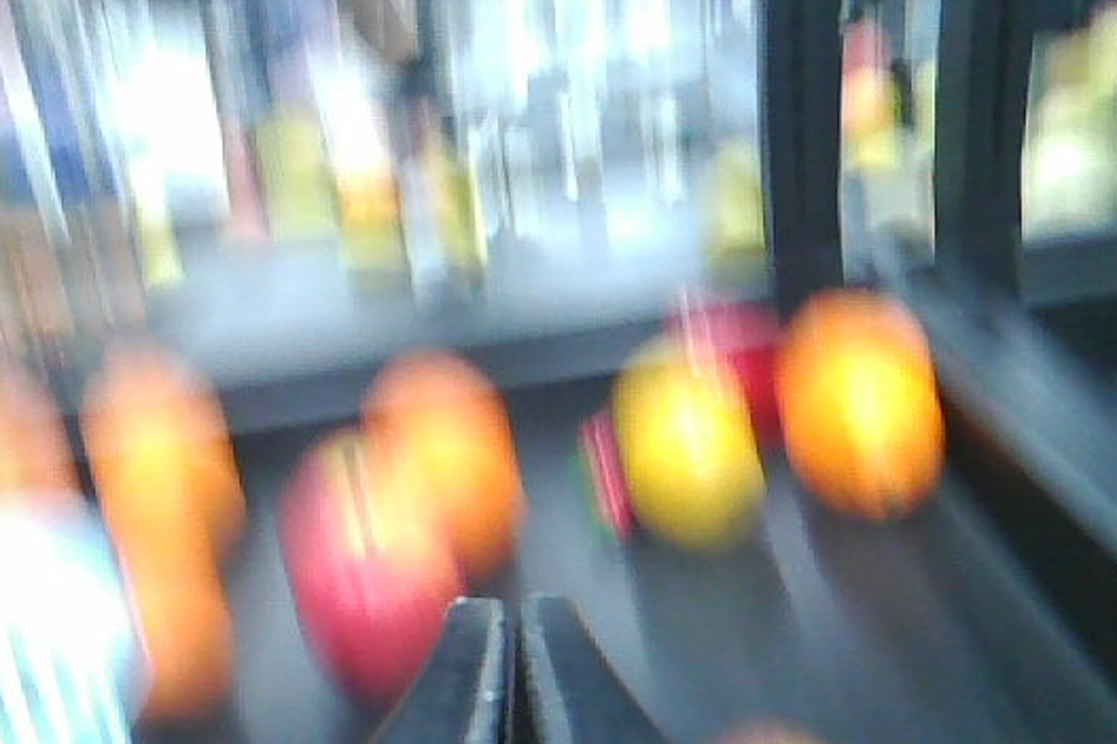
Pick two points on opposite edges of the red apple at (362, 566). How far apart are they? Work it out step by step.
Real size ≈ 8.6 cm
Edge pixels: (293, 590), (447, 539)
Size in pixels = √((447 - 293)² + (590 - 539)²) = 162 px
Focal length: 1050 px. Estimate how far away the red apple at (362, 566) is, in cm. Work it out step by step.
Distance = focal length · real size / size in pixels = 1050 · 8.6 / 162 = 55.7 cm
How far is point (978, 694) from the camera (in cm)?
47.4
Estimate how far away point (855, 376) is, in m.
0.66
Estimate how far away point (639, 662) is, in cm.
51.9
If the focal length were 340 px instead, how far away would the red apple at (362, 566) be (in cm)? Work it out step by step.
Distance = focal length · real size / size in pixels = 340 · 8.6 / 162 = 18.0 cm
